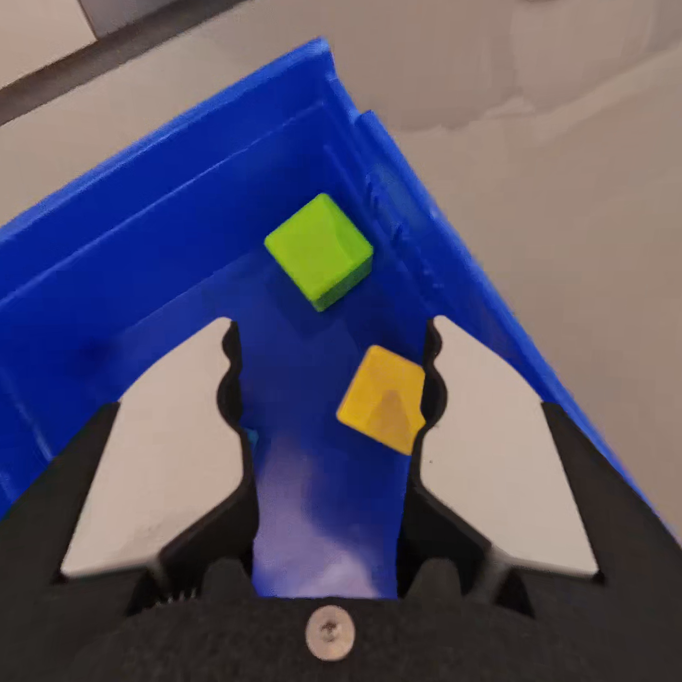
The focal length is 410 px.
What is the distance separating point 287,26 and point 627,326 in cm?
28.3

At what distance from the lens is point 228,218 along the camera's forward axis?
212 mm

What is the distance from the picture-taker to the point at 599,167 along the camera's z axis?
24.9 cm

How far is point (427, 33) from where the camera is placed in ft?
0.868

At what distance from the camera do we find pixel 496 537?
0.207 feet

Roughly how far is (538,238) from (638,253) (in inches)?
2.27

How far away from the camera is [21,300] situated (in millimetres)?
177

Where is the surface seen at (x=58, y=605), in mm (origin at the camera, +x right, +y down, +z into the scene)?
(-38, 36, 54)

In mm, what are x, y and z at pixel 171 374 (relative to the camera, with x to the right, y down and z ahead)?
(-41, 8, 98)

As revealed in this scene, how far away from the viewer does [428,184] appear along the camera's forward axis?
0.253 metres

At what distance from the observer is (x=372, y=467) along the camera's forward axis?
23.4cm

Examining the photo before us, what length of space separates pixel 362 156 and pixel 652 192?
0.192 m

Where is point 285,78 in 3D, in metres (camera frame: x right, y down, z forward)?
(-0.022, -0.101, 0.159)

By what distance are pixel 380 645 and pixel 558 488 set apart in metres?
0.042

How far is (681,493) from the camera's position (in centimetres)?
22.6

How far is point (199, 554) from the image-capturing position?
6.5 centimetres

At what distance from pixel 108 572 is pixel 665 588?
0.261 ft
